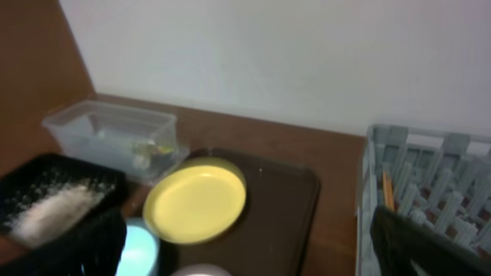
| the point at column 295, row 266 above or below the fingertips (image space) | Below. |
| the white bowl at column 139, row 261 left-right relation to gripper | Left. |
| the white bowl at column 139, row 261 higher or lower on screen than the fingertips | Lower. |
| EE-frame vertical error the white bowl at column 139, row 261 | Down: 251 millimetres. |
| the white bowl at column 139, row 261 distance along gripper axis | 186 millimetres. |
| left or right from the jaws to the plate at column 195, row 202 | Left. |
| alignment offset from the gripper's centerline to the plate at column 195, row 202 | Left: 93 millimetres, then down: 240 millimetres. |
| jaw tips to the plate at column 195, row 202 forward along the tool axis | 307 millimetres. |
